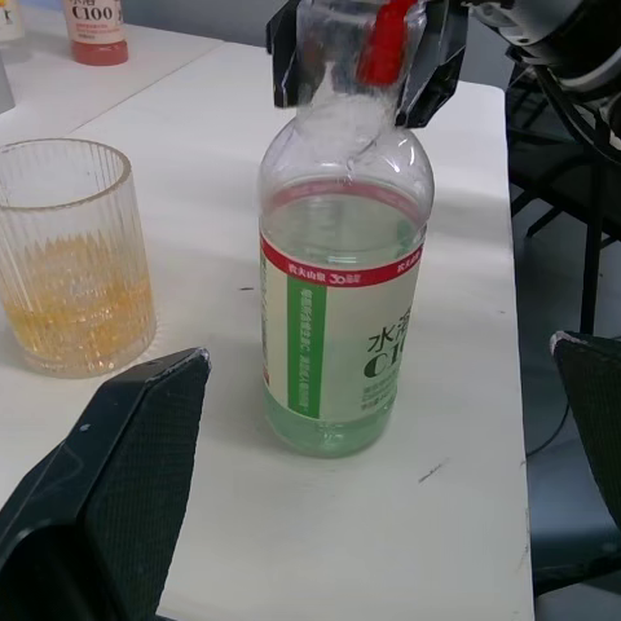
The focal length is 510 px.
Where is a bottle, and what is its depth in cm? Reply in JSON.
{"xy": [344, 184], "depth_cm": 15.5}
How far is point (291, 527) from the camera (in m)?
0.196
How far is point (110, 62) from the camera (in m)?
0.581
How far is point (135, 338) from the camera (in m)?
0.251
